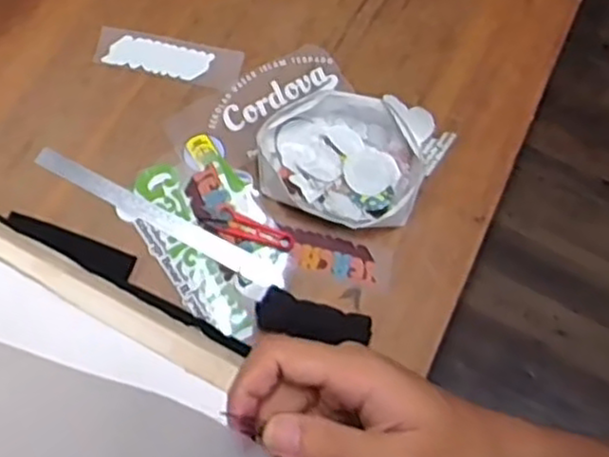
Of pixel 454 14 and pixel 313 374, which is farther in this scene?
pixel 454 14

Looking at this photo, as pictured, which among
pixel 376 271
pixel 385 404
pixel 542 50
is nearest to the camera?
pixel 385 404

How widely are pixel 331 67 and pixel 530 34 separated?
274 mm

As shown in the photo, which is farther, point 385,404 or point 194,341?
point 194,341

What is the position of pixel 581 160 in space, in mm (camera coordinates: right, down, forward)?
(664, -173, 1814)

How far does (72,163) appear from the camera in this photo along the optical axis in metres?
0.88

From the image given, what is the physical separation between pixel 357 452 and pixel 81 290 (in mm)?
428

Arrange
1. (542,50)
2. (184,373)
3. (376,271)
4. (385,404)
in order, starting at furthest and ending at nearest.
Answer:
(542,50), (376,271), (184,373), (385,404)

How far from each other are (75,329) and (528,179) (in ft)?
4.62

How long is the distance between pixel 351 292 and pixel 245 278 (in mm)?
126

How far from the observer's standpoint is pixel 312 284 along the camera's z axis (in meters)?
0.86

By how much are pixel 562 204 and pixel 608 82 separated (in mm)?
349

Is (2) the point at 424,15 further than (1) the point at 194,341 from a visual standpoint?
Yes

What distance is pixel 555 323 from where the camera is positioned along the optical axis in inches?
66.31

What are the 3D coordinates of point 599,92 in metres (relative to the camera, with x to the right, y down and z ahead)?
(0.736, -0.351, 1.870)

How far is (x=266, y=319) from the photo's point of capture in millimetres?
840

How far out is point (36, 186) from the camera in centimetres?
87.2

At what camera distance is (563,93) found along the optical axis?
1.89 metres

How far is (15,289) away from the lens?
0.66 m

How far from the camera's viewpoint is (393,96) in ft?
3.01

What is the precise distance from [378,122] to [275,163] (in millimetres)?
141

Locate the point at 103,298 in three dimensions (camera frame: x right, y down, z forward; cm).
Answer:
(-19.2, 6.5, 67.2)

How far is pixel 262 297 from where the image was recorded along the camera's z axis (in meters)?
0.85
